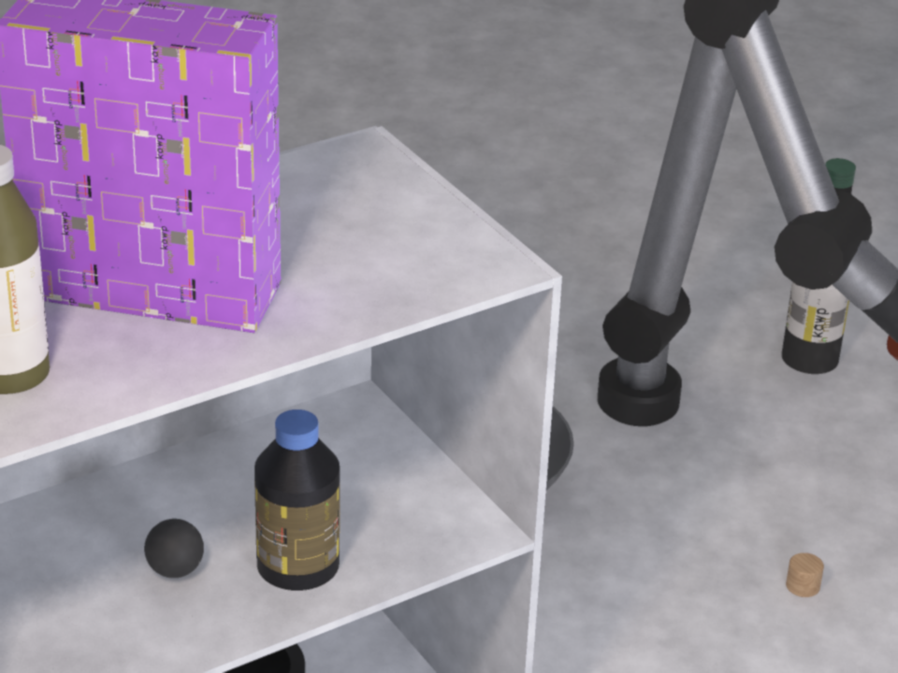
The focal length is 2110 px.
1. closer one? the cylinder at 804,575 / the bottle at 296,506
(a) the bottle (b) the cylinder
a
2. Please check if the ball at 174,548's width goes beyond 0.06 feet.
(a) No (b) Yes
b
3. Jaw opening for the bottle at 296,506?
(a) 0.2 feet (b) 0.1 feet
a
